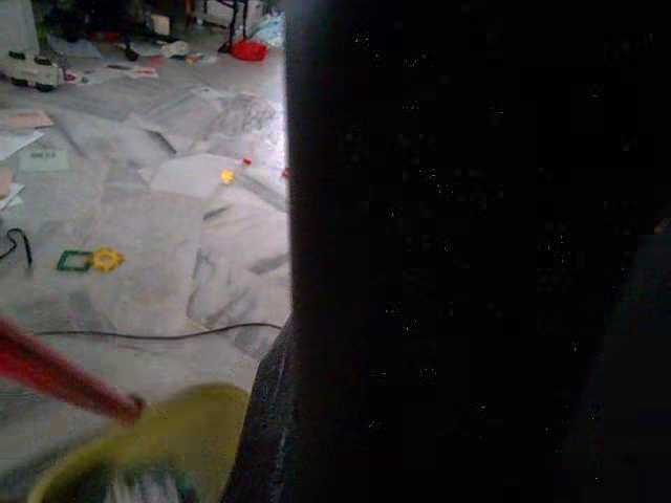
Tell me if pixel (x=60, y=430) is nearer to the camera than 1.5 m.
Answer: yes
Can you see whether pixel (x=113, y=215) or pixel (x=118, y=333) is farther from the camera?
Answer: pixel (x=113, y=215)
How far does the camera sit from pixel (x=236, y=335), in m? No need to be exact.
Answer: 1.00
